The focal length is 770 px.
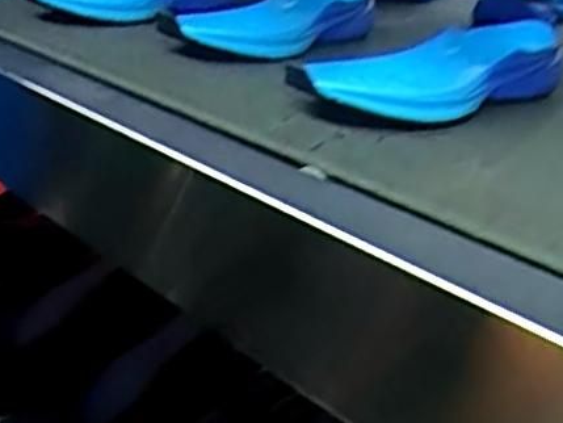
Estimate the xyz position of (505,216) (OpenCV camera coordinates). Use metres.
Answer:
(0.111, 0.002, 0.385)

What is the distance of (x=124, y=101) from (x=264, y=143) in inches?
4.38

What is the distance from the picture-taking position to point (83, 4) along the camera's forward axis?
2.356 feet

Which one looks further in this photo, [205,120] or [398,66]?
[398,66]

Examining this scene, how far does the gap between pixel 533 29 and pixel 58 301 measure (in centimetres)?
77.5

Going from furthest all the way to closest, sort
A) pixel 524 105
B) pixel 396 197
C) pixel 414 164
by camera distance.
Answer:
pixel 524 105, pixel 414 164, pixel 396 197

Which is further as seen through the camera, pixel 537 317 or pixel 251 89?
pixel 251 89

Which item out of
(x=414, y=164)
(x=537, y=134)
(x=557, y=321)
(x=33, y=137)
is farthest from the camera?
(x=33, y=137)

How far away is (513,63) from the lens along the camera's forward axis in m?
0.54

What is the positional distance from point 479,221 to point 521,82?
0.22 meters

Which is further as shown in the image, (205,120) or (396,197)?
(205,120)

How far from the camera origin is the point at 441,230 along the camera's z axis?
36.4 centimetres

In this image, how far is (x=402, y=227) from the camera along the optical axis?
1.194 ft

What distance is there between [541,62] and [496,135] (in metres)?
0.10

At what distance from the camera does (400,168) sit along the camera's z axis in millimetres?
434

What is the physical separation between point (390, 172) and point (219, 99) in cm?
18.4

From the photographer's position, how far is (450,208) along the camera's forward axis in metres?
0.39

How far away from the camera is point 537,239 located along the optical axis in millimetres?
360

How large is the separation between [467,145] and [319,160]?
0.344 feet

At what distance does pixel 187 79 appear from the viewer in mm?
640

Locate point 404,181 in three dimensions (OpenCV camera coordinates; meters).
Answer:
(0.066, -0.016, 0.416)

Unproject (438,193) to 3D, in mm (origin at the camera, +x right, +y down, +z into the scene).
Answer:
(82, -9, 405)

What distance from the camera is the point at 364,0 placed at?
752mm
